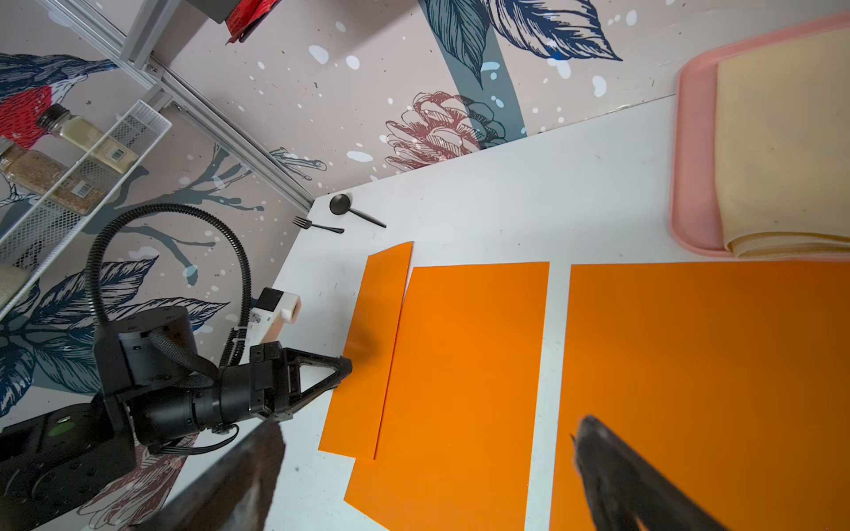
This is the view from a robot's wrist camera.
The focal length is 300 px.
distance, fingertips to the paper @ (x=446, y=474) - 261 millimeters
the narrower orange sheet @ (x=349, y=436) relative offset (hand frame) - 103 millimeters to the left, 278 millimeters down and 192 millimeters forward
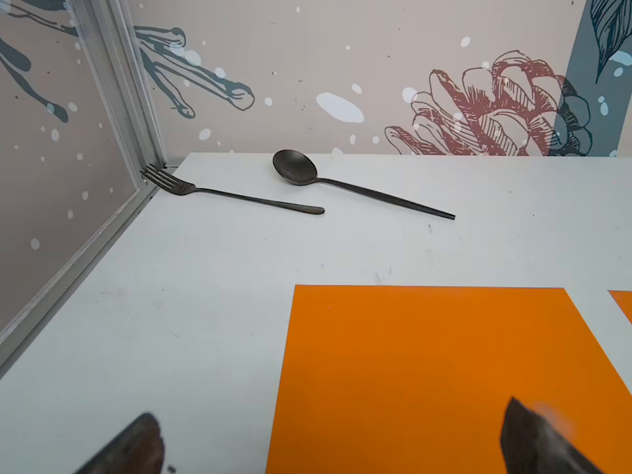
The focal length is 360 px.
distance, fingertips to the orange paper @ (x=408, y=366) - 146 millimeters
